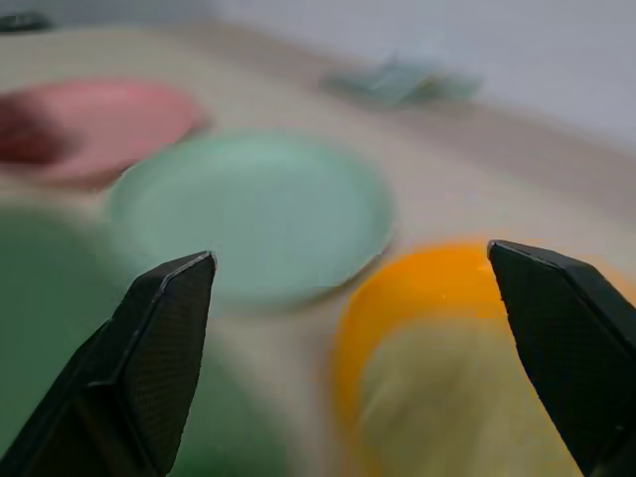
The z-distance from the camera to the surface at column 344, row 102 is 46.9 centimeters.
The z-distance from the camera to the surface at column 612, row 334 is 6.1 centimeters.
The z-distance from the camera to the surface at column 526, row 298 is 8.5 centimeters.
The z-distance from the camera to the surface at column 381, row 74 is 51.1 centimeters.
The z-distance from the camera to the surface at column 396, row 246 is 26.9 centimeters.
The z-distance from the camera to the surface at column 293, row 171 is 32.9 centimeters.
